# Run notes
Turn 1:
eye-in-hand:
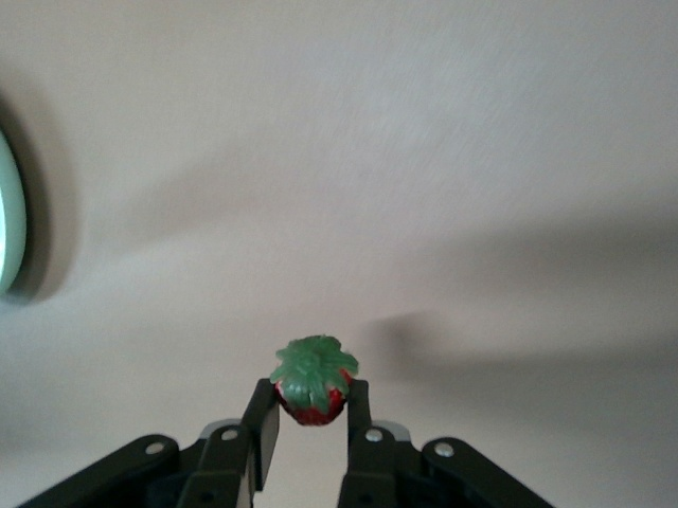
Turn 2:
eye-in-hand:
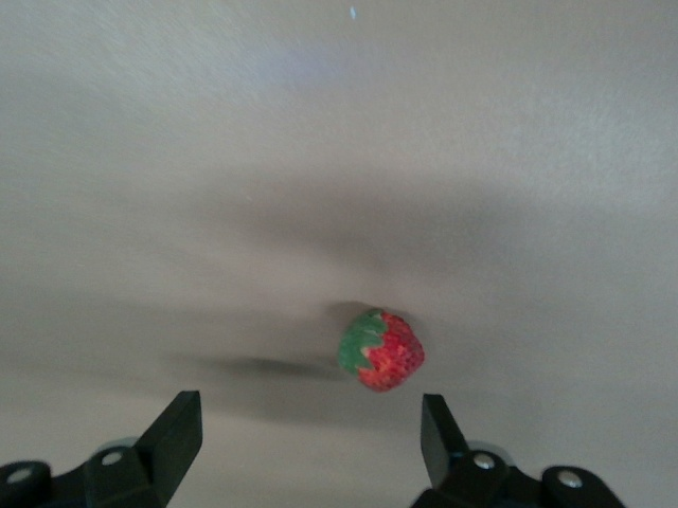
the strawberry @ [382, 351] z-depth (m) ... 0.16
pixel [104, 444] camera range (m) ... 0.20
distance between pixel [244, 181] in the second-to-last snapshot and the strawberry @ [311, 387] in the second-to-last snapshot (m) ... 0.13
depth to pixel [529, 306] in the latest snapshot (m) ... 0.19
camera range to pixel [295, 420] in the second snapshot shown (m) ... 0.20
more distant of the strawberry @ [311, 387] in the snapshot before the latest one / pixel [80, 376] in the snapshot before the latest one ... pixel [80, 376] in the snapshot before the latest one
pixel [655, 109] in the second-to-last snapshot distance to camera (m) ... 0.15
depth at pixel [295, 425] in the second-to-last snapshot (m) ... 0.25
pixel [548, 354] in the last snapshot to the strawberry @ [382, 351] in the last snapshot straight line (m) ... 0.09
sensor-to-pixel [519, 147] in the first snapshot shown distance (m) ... 0.17
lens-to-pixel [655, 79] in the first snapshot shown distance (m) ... 0.15
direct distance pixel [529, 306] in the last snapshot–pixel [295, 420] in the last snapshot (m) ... 0.12
